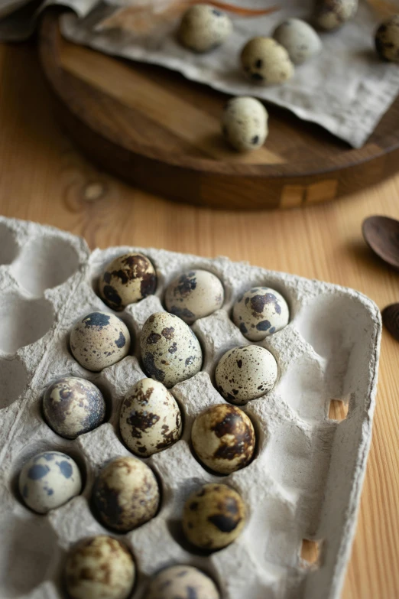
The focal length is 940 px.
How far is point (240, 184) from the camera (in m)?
0.51
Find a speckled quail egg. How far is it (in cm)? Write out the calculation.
Pixel: (170, 349)
Opposite edges: (155, 312), (182, 380)
Apparent span = √((182 − 155)² + (380 − 312)²) = 73 px
True span ≈ 3.1 cm
Distance from the camera = focal length × true span ÷ apparent span = 940 × 3.1 ÷ 73 = 39.9 cm
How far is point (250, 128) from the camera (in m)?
0.52
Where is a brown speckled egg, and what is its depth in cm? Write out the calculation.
Pixel: (150, 418)
Opposite edges: (149, 455), (150, 379)
Apparent span = √((150 − 149)² + (455 − 379)²) = 76 px
True span ≈ 3.1 cm
Distance from the camera = focal length × true span ÷ apparent span = 940 × 3.1 ÷ 76 = 38.3 cm
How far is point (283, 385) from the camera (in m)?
0.41
